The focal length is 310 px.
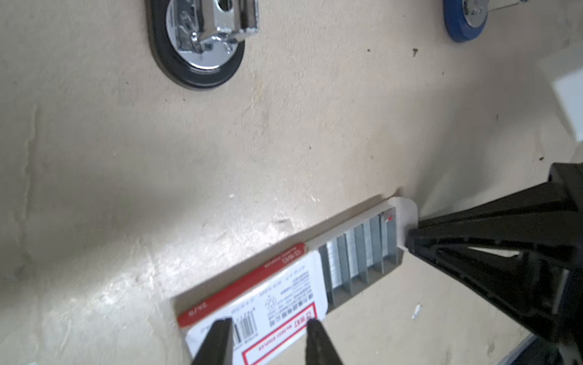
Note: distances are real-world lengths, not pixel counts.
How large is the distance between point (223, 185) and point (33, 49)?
8.1 cm

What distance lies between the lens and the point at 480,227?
7.22 inches

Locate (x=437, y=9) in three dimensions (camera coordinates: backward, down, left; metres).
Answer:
(-0.194, -0.100, -0.089)

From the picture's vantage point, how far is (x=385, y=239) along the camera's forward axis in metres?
0.200

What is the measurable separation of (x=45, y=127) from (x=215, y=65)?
2.44 inches

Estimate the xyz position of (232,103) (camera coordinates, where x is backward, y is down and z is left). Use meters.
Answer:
(-0.133, -0.032, 0.027)

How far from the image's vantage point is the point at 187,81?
115 millimetres

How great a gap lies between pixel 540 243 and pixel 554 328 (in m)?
0.046

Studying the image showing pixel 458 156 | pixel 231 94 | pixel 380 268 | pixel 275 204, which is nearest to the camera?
pixel 231 94

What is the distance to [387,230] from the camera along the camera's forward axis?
200mm

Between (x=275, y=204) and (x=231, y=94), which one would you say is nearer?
(x=231, y=94)

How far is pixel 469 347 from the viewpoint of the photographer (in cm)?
29.6

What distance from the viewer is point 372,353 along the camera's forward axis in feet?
0.726

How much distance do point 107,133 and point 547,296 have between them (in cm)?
22.0

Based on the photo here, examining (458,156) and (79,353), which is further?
(458,156)

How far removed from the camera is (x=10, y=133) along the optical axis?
94mm

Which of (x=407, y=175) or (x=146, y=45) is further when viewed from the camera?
(x=407, y=175)

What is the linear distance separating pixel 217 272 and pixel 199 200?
3.4 cm

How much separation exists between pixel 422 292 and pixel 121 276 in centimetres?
20.3

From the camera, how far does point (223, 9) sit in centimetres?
9.5

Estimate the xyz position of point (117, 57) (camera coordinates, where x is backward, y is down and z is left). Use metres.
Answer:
(-0.106, -0.042, 0.063)

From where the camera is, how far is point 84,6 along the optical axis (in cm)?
9.8

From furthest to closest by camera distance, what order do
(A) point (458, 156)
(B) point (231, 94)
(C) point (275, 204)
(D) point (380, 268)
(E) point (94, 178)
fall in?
(A) point (458, 156) → (D) point (380, 268) → (C) point (275, 204) → (B) point (231, 94) → (E) point (94, 178)
